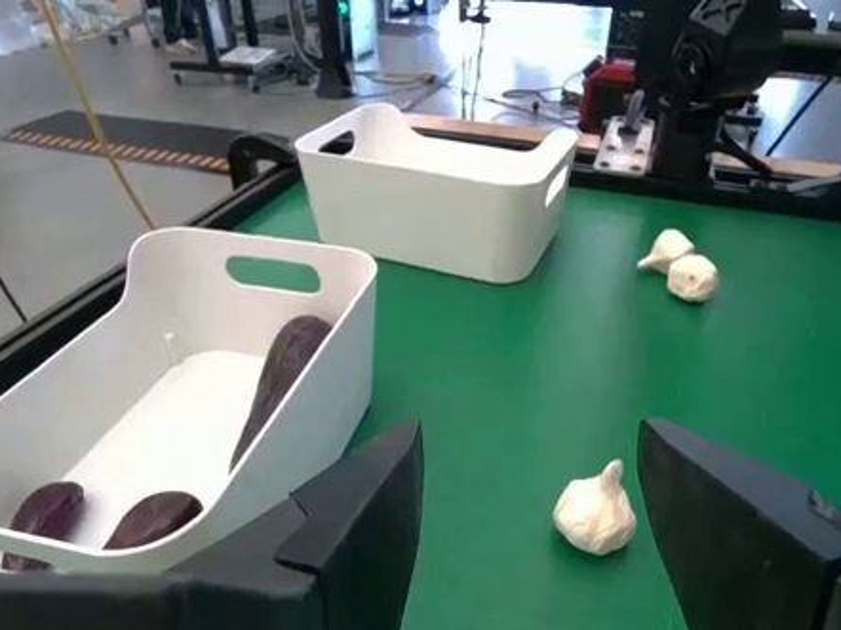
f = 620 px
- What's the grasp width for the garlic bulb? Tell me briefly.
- roughly 1.3 in
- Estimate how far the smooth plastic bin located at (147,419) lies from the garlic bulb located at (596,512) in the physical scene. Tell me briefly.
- Roughly 9.5 in.
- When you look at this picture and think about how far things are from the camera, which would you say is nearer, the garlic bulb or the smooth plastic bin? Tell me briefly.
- The garlic bulb is nearer the lens.
